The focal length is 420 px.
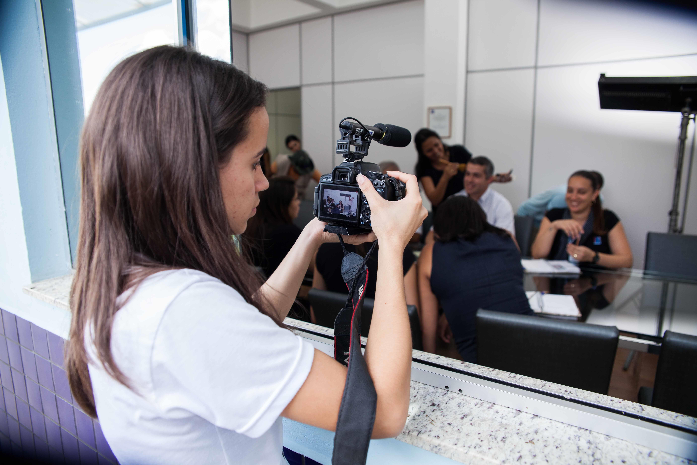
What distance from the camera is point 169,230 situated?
1.84 ft

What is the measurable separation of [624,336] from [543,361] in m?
0.53

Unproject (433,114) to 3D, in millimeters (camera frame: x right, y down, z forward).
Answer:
(799, -1109, 3947)

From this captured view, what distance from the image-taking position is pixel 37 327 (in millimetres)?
1459

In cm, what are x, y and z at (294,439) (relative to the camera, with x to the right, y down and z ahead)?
(-12, 46, 92)

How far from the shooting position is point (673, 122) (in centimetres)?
315

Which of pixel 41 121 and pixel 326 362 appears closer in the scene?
pixel 326 362

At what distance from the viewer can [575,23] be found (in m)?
3.34

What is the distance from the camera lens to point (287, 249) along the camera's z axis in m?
1.49

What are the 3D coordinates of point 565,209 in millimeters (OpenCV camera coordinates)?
(1353, -142, 2604)

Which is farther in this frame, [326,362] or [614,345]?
[614,345]

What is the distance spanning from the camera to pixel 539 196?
10.9ft

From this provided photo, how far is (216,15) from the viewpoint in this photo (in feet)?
3.88

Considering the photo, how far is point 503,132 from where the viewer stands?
3.78m

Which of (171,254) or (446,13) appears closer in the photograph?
(171,254)

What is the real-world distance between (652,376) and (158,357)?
8.31 ft

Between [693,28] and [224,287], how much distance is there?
12.7ft

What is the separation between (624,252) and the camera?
92.5 inches

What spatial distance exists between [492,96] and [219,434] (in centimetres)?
384

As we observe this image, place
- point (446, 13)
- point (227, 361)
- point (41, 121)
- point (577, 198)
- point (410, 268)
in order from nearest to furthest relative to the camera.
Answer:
point (227, 361) < point (41, 121) < point (410, 268) < point (577, 198) < point (446, 13)

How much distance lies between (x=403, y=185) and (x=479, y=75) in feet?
11.6

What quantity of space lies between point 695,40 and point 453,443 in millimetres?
3677

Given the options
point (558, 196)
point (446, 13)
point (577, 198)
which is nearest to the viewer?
point (577, 198)
